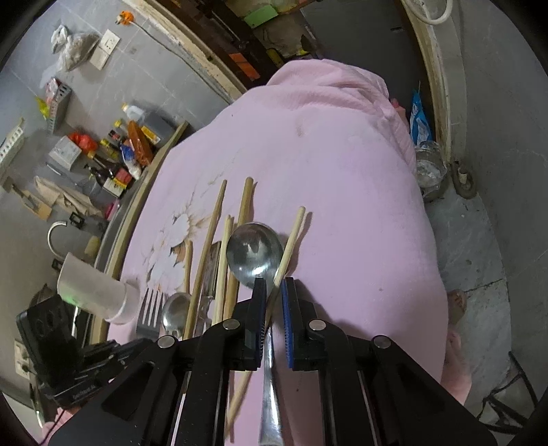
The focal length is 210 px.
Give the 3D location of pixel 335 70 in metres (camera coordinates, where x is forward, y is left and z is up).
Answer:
(0.211, -0.084, 0.209)

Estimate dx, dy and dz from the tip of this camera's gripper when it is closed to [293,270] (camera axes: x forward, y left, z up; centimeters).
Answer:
(0.4, -1.2, 1.0)

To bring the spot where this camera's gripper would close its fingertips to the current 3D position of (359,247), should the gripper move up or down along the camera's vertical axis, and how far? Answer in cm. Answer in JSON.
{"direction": "up", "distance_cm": 2.6}

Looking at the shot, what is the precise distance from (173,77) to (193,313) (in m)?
0.771

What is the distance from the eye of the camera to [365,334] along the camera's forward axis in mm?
89

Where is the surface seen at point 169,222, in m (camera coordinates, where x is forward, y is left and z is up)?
(0.293, 0.155, 0.011)

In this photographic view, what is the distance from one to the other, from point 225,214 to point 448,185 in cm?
101.2

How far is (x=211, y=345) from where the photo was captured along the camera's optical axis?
0.065 m

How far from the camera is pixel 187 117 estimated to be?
70.2 centimetres

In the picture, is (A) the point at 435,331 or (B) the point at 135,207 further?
(B) the point at 135,207

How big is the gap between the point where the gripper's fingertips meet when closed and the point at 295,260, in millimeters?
23

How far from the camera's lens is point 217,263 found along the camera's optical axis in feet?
0.590

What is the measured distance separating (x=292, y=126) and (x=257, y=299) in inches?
7.39

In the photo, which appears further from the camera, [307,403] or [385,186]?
[385,186]

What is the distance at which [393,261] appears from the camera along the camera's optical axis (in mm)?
99

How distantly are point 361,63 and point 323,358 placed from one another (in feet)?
3.684

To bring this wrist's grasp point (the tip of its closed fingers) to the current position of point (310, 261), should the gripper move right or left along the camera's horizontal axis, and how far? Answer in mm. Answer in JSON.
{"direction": "right", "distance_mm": 23}

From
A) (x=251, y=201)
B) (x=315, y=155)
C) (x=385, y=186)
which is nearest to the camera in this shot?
(x=385, y=186)

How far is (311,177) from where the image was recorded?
162mm

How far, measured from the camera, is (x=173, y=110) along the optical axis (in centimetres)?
66.4

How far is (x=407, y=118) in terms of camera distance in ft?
2.790

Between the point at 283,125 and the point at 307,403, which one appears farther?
the point at 283,125

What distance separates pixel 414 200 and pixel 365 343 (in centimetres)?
9.7

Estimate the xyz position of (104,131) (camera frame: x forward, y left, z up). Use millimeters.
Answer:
(698, 813, 473)

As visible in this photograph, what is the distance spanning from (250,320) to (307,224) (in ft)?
0.263

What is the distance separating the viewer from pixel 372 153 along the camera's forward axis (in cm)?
13.8

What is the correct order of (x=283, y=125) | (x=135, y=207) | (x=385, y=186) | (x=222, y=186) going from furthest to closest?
(x=135, y=207) > (x=222, y=186) > (x=283, y=125) > (x=385, y=186)
